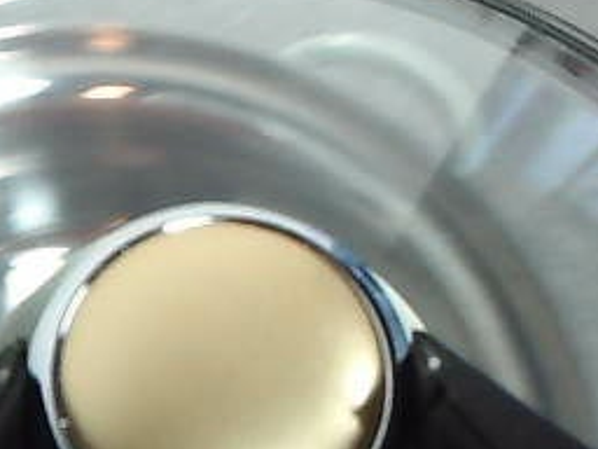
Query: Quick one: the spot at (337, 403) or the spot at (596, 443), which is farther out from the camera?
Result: spot at (596, 443)
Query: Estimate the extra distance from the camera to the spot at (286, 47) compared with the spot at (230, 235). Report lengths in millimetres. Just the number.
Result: 112
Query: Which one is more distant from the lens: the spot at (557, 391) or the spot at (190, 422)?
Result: spot at (557, 391)
